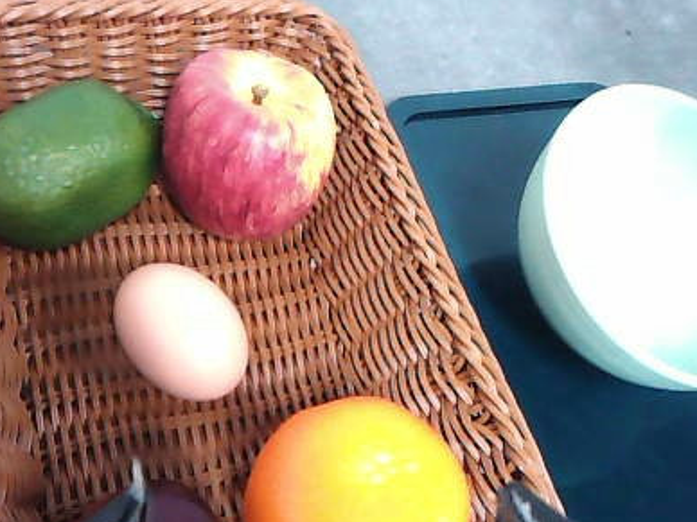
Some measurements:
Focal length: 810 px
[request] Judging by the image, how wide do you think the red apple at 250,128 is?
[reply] Approximately 6.8 centimetres
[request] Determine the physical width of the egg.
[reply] Approximately 5.8 centimetres
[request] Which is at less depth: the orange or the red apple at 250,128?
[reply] The orange
